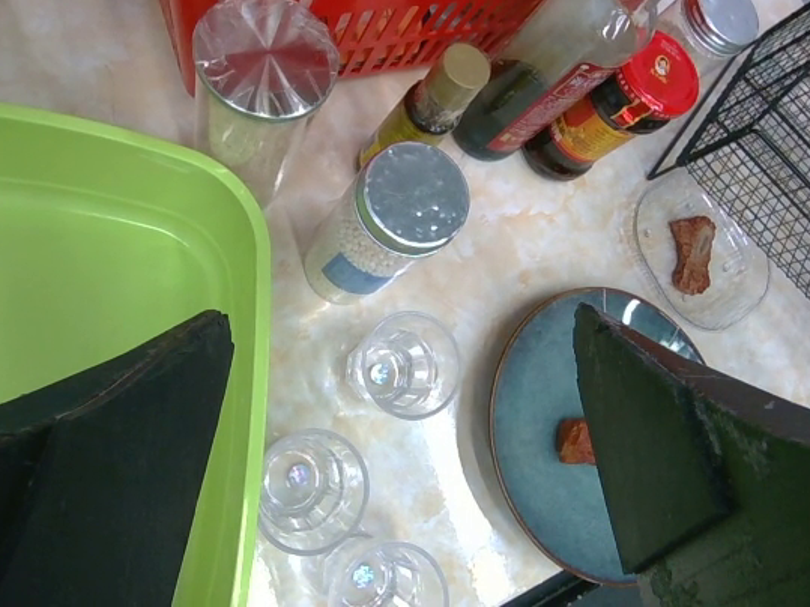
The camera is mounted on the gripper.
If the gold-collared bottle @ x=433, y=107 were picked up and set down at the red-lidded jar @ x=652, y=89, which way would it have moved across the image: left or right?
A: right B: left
A

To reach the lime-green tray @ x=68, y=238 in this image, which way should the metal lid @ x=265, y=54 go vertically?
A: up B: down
B

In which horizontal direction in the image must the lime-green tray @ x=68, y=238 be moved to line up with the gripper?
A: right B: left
A

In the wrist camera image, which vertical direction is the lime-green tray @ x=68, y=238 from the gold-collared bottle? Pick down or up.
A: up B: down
B

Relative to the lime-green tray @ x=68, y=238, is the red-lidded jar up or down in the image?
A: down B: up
B

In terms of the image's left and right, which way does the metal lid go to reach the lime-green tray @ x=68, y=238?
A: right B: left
B

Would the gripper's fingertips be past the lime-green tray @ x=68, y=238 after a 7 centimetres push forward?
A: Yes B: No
B

